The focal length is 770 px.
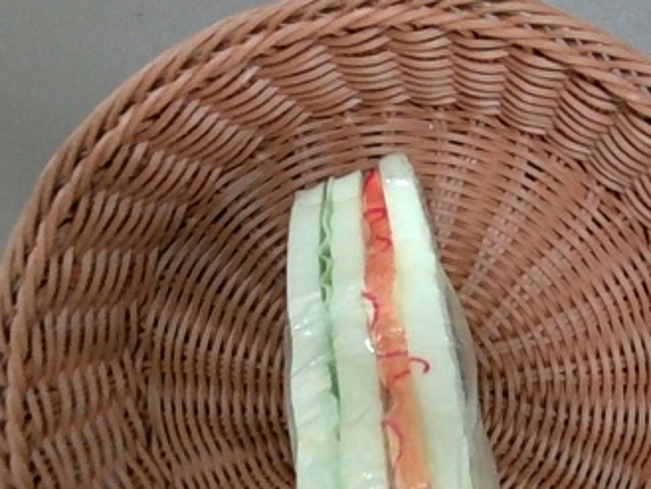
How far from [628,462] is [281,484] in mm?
141

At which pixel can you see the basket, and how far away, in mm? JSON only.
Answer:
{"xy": [644, 373], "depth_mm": 287}

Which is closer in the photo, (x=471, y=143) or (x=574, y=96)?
(x=574, y=96)

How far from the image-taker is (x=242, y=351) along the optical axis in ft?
1.029

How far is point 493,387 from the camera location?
0.299 meters

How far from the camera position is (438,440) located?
0.670ft

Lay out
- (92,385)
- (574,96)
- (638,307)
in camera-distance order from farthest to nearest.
(92,385) → (638,307) → (574,96)

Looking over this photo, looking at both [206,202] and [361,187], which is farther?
[206,202]

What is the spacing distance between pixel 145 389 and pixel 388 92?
0.153 metres

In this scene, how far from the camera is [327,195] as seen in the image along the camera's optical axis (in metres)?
0.269

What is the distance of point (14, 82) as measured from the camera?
32.6 centimetres

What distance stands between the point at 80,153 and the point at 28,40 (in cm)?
8.0

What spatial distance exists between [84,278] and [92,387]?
0.045 m

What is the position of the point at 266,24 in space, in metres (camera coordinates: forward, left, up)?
(0.255, 0.018, 0.071)

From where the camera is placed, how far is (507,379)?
0.296 m

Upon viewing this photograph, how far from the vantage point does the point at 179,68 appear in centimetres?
26.2

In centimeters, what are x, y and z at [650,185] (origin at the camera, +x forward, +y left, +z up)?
(26.4, -11.7, 2.2)

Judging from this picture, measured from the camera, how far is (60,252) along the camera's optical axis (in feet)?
0.922

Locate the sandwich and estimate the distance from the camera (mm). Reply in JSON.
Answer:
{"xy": [376, 408], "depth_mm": 212}
